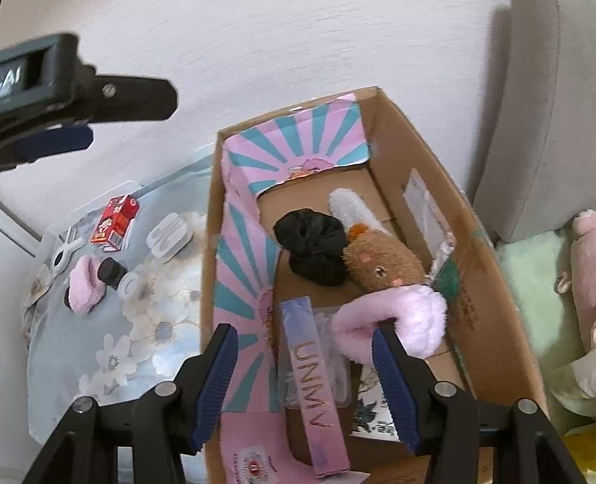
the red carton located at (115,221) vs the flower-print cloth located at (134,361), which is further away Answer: the red carton
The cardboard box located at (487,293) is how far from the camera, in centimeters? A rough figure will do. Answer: 14 cm
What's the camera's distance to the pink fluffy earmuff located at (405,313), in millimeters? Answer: 161 mm
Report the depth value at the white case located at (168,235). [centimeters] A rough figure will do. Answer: 34 cm
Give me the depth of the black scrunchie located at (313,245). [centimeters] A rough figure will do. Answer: 23 cm
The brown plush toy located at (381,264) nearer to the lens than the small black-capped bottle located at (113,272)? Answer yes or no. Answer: yes
